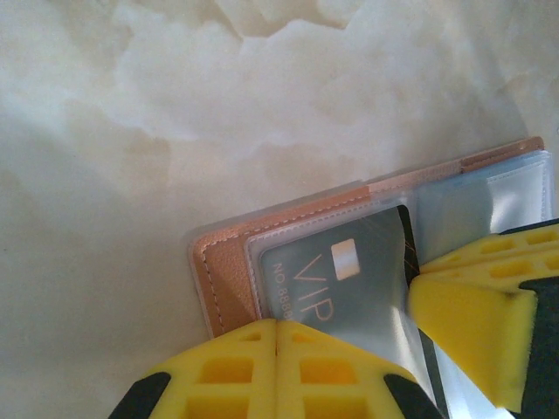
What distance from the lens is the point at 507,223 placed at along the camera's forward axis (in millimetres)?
135

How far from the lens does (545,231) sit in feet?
0.353

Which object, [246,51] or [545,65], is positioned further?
[545,65]

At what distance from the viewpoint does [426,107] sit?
121mm

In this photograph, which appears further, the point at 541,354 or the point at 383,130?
the point at 383,130

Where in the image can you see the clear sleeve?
(472, 205)

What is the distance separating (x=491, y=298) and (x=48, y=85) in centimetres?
11.2

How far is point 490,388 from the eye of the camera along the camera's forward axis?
0.286 ft

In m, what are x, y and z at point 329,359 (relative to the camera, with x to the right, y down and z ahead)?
(0.012, 0.030, 0.070)

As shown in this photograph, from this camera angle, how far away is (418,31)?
117 mm

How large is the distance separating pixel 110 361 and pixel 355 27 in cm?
11.4

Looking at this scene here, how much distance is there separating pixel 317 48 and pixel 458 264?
0.080 metres

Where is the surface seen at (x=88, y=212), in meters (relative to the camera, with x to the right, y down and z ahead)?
(-0.041, 0.000, 0.075)

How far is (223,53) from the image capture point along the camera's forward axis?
0.087m

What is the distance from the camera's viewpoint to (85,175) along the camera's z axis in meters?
0.074

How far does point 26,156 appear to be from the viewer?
69mm

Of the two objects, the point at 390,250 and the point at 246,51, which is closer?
the point at 246,51
